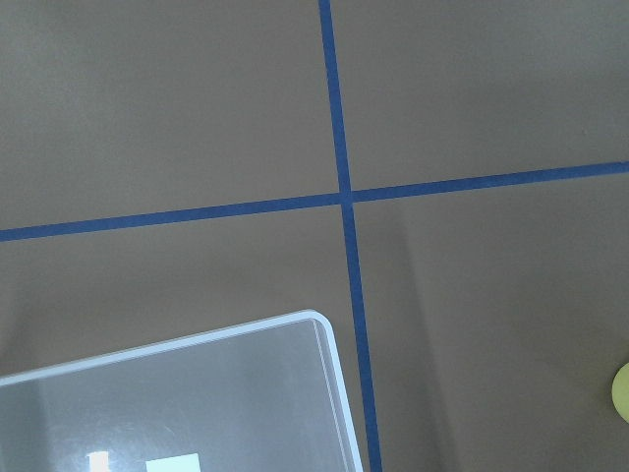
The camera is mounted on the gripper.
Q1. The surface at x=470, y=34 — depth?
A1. 0.393 m.

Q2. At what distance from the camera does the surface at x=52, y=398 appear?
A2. 0.388 m.

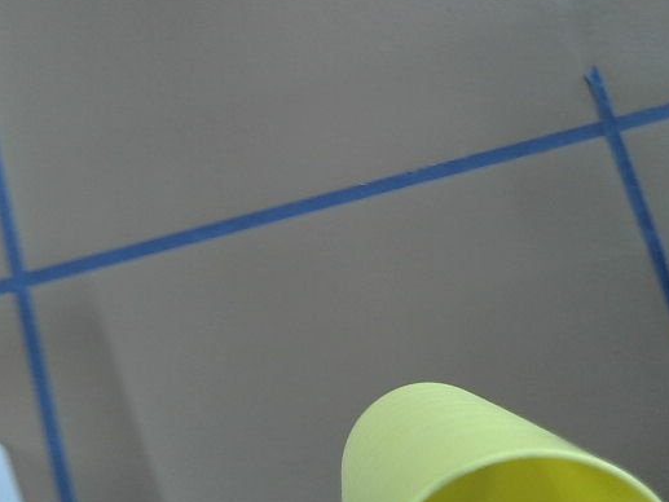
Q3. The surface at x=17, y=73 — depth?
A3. 0.402 m.

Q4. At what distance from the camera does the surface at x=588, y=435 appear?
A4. 0.381 m.

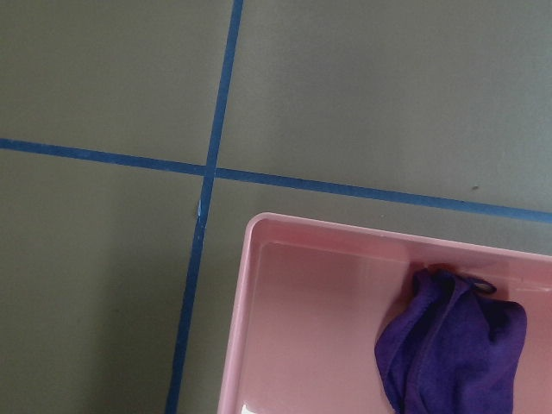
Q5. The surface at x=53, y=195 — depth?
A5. 0.375 m.

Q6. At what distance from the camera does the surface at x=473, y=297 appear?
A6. 0.334 m.

